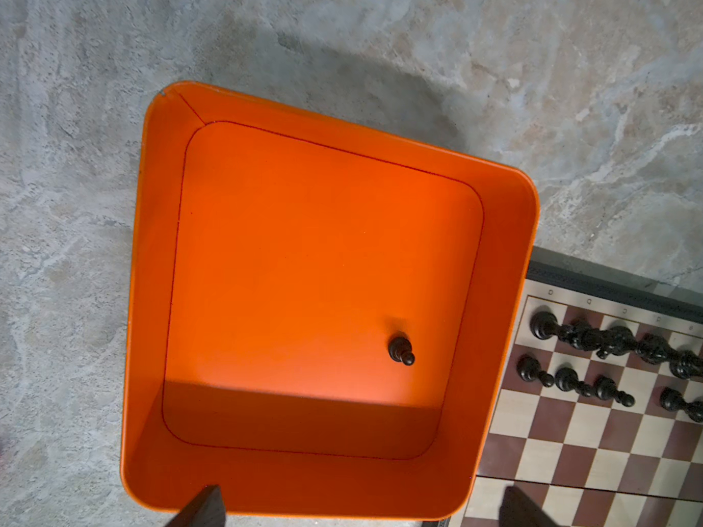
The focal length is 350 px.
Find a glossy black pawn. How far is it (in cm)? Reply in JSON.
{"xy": [528, 367], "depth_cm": 23.0}
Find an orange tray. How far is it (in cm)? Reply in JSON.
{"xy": [321, 236], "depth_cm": 21.0}
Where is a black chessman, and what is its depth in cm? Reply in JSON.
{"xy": [607, 393], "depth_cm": 24.1}
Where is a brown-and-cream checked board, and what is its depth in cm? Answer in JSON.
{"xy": [641, 478], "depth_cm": 27.3}
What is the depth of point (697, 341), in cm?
25.9
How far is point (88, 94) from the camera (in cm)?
18.0
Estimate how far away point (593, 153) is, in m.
0.235
